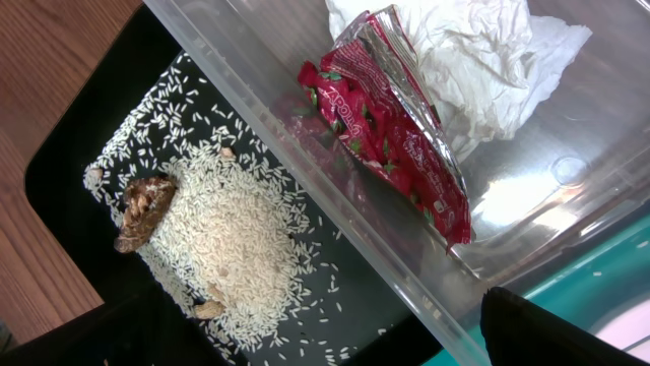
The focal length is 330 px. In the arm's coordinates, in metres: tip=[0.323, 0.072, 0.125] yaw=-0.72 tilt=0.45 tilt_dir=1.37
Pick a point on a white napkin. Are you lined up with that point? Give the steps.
White napkin: at (498, 52)
Where the gripper would land: (369, 221)
Offset right in the picture ≈ 0.066 m
Offset up in the picture ≈ 0.095 m
Picture right, in the arm's axes = (cos(yaw), sin(yaw)) = (cos(-0.72), sin(-0.72)) = (0.752, -0.659)
Picture up, in the arm's axes = (-sin(yaw), cos(yaw)) = (0.659, 0.752)
Move = offset right × picture right + offset up × picture up = 0.066 × (0.752, -0.659) + 0.095 × (0.659, 0.752) = (0.112, 0.028) m
Target = tip + move = (0.323, 0.072) + (0.112, 0.028) = (0.435, 0.100) m
Length of the move = √(0.112² + 0.028²) = 0.115 m
Lined up (within 0.02 m)? 0.115 ≥ 0.02, so no
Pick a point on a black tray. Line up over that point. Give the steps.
Black tray: at (143, 52)
Where the gripper would land: (369, 221)
Offset right in the picture ≈ -0.156 m
Offset up in the picture ≈ 0.114 m
Picture right, in the arm's axes = (cos(yaw), sin(yaw)) = (cos(-0.72), sin(-0.72)) = (0.752, -0.659)
Picture up, in the arm's axes = (-sin(yaw), cos(yaw)) = (0.659, 0.752)
Move = offset right × picture right + offset up × picture up = -0.156 × (0.752, -0.659) + 0.114 × (0.659, 0.752) = (-0.042, 0.189) m
Target = tip + move = (0.323, 0.072) + (-0.042, 0.189) = (0.281, 0.261) m
Length of the move = √((-0.042)² + 0.189²) = 0.194 m
Lined up before moving (within 0.02 m)? 0.194 ≥ 0.02, so no
